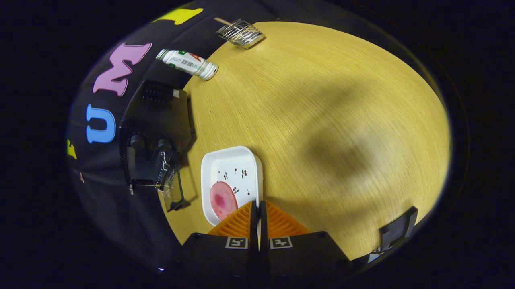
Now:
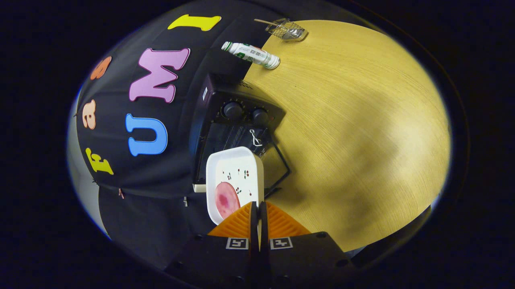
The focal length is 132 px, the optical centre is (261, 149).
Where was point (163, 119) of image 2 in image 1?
[113, 111]
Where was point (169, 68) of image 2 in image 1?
[128, 63]
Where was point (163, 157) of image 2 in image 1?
[111, 146]
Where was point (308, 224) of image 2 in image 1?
hidden
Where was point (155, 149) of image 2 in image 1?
[106, 138]
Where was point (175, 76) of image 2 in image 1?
[130, 71]
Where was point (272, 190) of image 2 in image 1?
[176, 207]
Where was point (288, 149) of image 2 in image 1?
[190, 175]
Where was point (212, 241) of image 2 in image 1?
on the gripper
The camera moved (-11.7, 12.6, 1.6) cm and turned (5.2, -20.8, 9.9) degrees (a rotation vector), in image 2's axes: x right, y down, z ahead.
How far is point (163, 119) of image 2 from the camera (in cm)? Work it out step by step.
Match in image 1: (113, 111)
Lens distortion: too large to triangulate
Depth by eye ≈ 57.8 cm
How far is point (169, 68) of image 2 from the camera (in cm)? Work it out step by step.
Match in image 1: (128, 63)
Lens distortion: too large to triangulate
Depth by eye ≈ 41.0 cm
